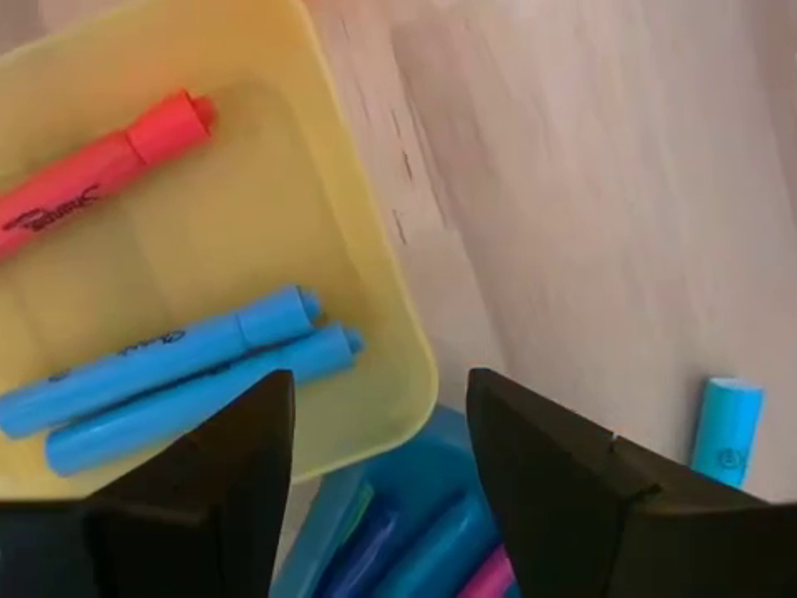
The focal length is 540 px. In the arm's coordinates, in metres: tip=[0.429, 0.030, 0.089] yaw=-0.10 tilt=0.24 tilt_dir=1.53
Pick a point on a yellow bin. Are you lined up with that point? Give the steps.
Yellow bin: at (366, 249)
Where the gripper would land: (367, 327)
Error right in the image ≈ -0.001 m
Error up in the image ≈ 0.029 m
Image right, in the arm's axes = (cos(yaw), sin(yaw)) = (cos(-0.10), sin(-0.10)) = (0.995, -0.100)
Image up, in the arm's axes = (-sin(yaw), cos(yaw)) = (0.100, 0.995)
Move = error right × image right + error up × image up = -0.001 × (0.995, -0.100) + 0.029 × (0.100, 0.995) = (0.002, 0.029) m
New position = tip + move = (0.429, 0.030) + (0.002, 0.029) = (0.431, 0.059) m
Distance to move = √(0.002² + 0.029²) = 0.029 m
Lined up (within 0.02 m)? 0.029 ≥ 0.02, so no
